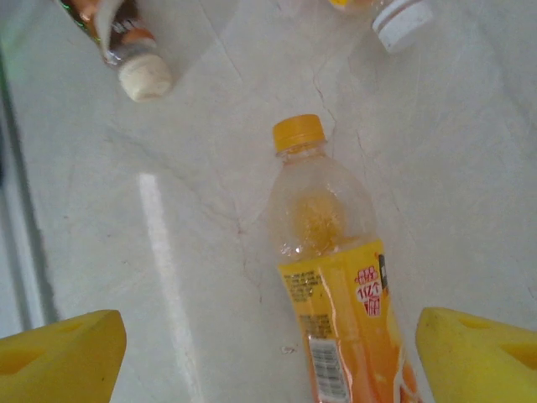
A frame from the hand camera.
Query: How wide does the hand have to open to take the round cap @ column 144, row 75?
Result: 3.3 cm
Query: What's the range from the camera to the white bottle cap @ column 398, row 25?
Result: 18.5 cm
